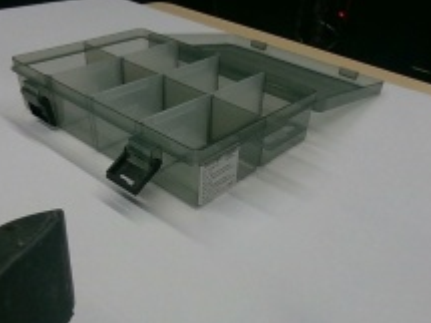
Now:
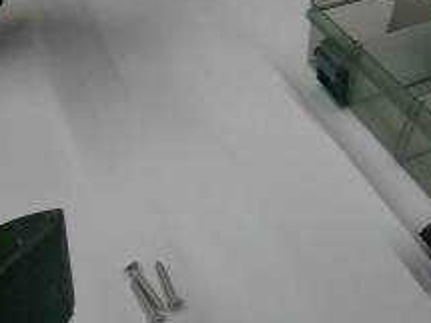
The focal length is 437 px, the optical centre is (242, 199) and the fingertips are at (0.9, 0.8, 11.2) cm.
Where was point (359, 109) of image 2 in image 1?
[69, 127]
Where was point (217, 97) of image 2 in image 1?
out of view
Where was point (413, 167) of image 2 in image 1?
[106, 148]
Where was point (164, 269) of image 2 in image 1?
out of view
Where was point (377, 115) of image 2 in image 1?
[83, 127]
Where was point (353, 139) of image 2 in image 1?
[64, 144]
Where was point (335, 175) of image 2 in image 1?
[50, 166]
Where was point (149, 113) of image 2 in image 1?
out of view
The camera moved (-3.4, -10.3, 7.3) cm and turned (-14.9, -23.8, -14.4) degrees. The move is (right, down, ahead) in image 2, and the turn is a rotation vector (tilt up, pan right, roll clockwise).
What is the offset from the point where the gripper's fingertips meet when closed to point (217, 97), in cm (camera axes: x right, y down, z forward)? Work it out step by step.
Same point in image 1: out of view, so can't triangulate
Depth by eye ~ 26.2 cm
Right of the camera = (x - centre x) * depth / focal length = (217 - 242) * 26.2 / 437 = -1.5 cm
Down from the camera = (y - centre y) * depth / focal length = (97 - 199) * 26.2 / 437 = -6.1 cm
Offset = (right, down, depth) - fingertips = (-1.5, -6.1, 26.2) - (0.9, 0.8, 11.2) = (-2.4, -6.9, 15.0) cm
If I closed now, would that point be between the fingertips? no
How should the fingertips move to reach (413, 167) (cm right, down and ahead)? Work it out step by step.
Same point in image 1: (106, 148)
Lens distortion: small
Without the rotation = (106, 148) rotated by (14.9, 23.8, 14.4) degrees = (321, 19)
Parallax in y = 19 - 167 = -148 px
Pixels from centre = 19 - 199 = -180 px
Depth = (focal length * move down - pixels from centre * move ahead) / parallax = (437 * (-10.3) - (-180) * 7.3) / (-148) = (-4501.1 - (-1314)) / (-148) = -3187.1 / (-148) = 21.5 cm
Right of the camera = (x - centre x) * depth / focal length = (413 - 242) * 21.5 / 437 = 8.4 cm
Down from the camera = (y - centre y) * depth / focal length = (167 - 199) * 21.5 / 437 = -1.6 cm
Offset = (right, down, depth) - fingertips = (8.4, -1.6, 21.5) - (0.9, 0.8, 11.2) = (7.5, -2.4, 10.3) cm
If I closed now, would that point be between the fingertips? no
